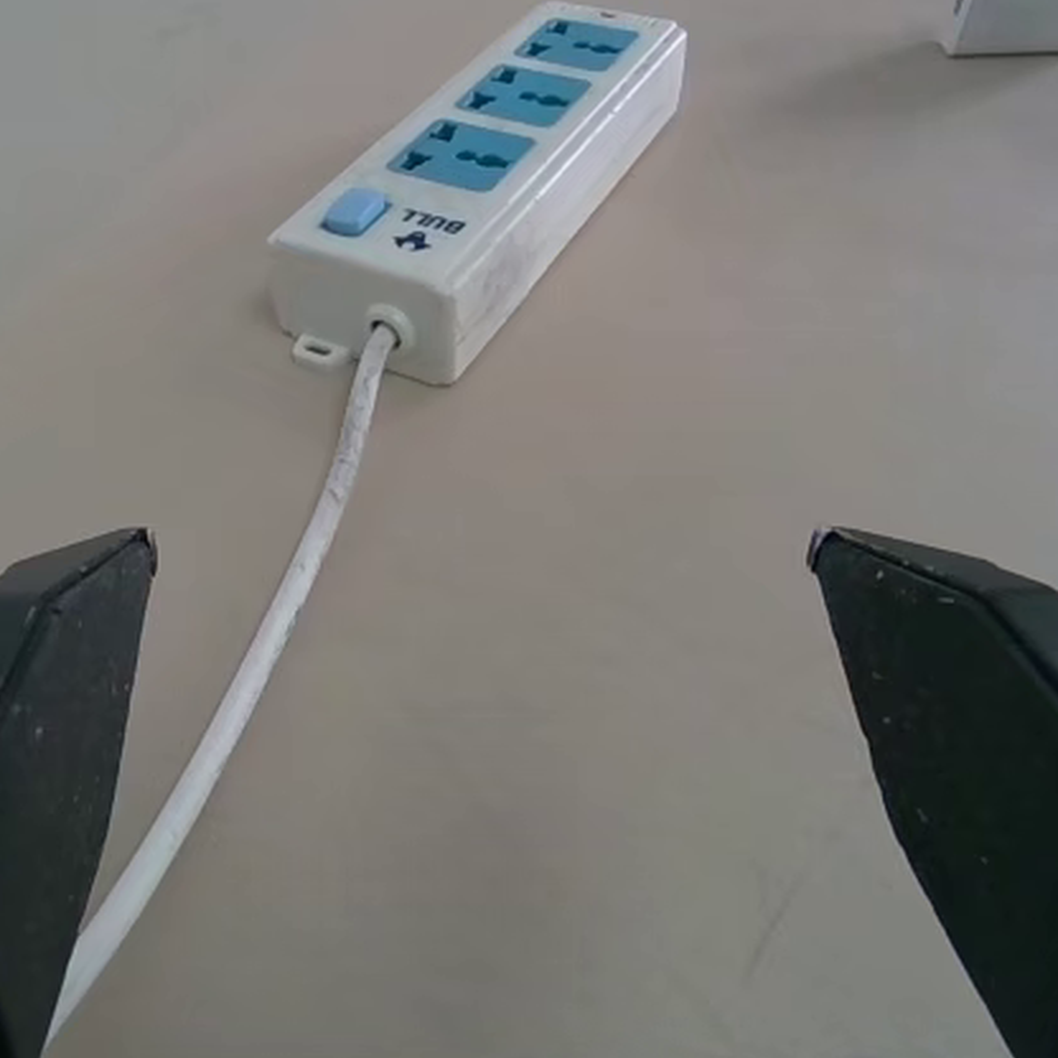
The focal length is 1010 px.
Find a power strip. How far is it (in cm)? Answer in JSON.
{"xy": [438, 232], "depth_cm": 24.9}
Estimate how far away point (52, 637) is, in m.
0.074
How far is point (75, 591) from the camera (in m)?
0.081
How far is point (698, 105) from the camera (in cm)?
35.2
